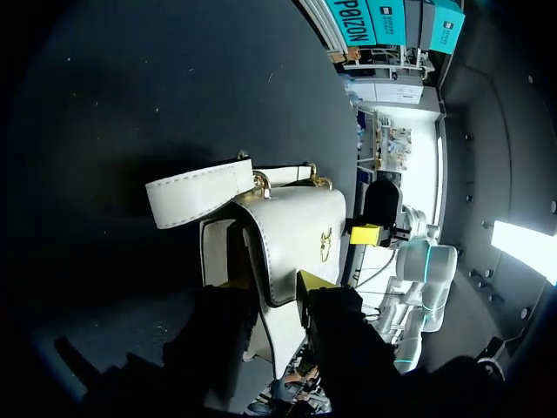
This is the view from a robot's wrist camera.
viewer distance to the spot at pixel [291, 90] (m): 0.189
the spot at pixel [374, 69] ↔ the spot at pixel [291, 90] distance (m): 3.729
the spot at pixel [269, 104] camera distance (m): 0.156
